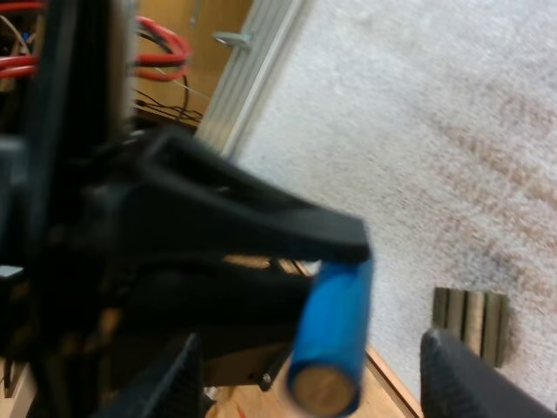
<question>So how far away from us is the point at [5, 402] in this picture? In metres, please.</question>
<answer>1.084 metres.</answer>
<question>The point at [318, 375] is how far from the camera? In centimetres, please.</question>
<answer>11.6 centimetres.</answer>
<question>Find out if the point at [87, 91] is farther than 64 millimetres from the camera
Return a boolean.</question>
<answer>True</answer>
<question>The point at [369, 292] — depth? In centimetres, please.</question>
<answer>14.5 centimetres.</answer>
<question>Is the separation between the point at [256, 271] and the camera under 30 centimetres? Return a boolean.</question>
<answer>True</answer>
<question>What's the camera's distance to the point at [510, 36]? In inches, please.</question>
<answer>13.3 inches.</answer>
